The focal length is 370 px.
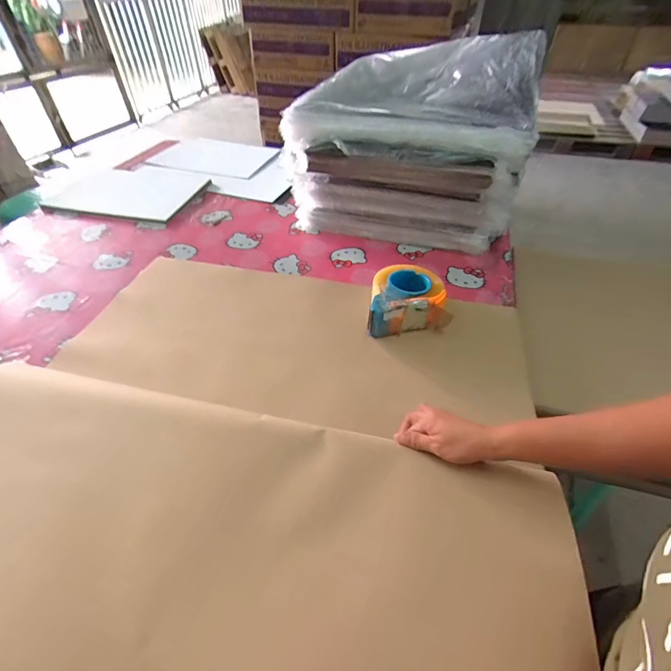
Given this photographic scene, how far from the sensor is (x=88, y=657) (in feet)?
1.082

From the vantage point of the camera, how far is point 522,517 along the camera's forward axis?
40.1cm

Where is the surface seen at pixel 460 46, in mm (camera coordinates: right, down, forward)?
(267, -620, 799)

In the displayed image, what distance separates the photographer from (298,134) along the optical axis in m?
0.816

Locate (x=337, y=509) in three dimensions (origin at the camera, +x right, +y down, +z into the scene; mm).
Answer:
(2, 198, 424)

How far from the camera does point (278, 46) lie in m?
1.669

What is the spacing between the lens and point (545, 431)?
39.9 centimetres

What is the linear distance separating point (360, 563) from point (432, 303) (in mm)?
404

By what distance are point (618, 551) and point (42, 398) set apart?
148.5 centimetres

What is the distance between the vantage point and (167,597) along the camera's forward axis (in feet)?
1.187

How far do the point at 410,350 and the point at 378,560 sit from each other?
348 mm

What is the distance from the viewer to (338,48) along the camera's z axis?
1.600 meters

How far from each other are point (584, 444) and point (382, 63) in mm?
945

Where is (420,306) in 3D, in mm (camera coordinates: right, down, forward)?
(144, -49, 631)

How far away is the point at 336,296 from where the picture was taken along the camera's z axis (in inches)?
26.83

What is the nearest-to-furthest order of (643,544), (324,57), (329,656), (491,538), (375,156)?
(329,656), (491,538), (375,156), (643,544), (324,57)

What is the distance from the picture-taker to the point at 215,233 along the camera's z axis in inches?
35.90

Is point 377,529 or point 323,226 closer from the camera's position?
point 377,529

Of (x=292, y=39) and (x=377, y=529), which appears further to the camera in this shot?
(x=292, y=39)

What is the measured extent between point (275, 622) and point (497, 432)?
11.79 inches

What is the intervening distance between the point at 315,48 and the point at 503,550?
1.943 m

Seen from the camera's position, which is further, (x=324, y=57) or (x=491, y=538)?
(x=324, y=57)

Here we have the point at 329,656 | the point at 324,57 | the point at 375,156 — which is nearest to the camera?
the point at 329,656
